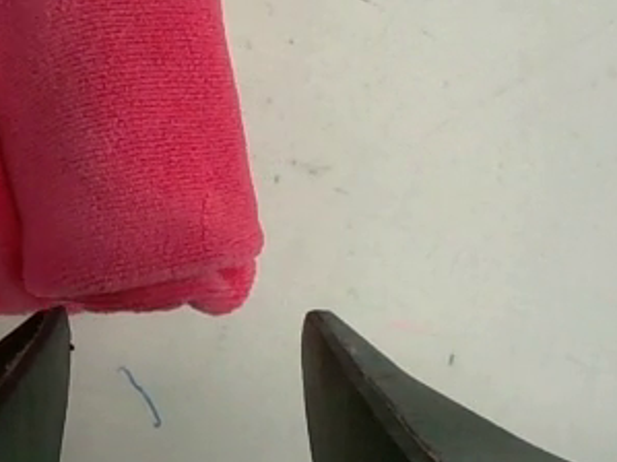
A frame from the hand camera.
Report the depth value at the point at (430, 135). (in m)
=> 0.299 metres
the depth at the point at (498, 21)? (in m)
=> 0.315 metres
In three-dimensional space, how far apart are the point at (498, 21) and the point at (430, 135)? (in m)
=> 0.054 metres
